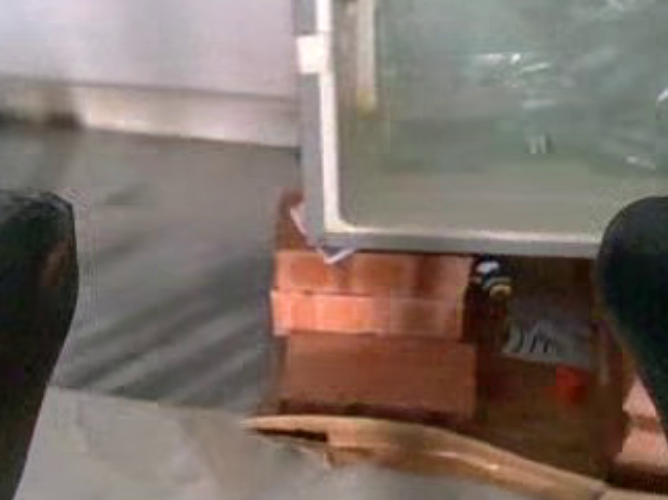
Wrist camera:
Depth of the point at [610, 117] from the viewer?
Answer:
31.8 in
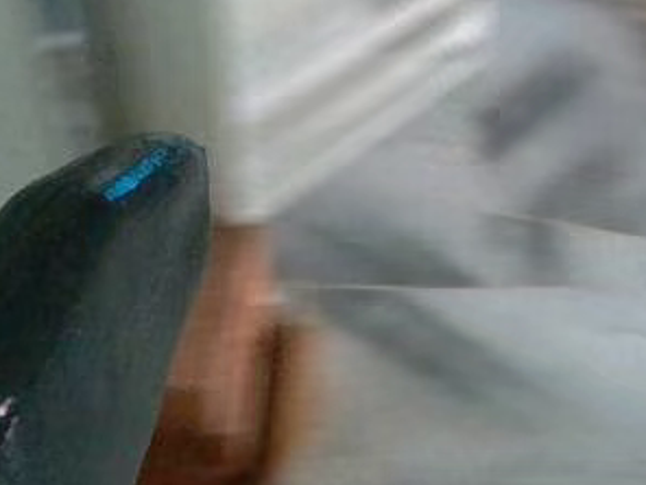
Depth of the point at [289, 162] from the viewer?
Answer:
30.1 in
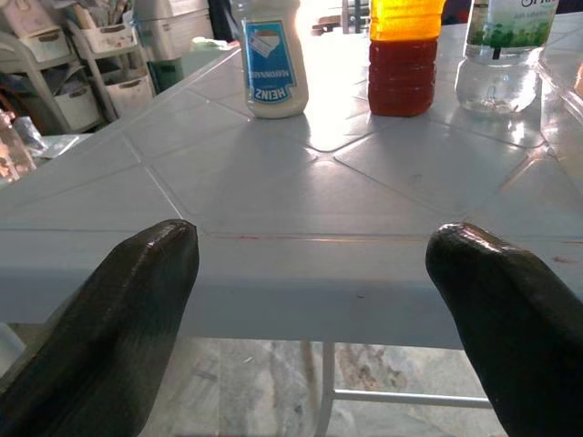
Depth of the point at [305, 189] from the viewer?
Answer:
9.4 in
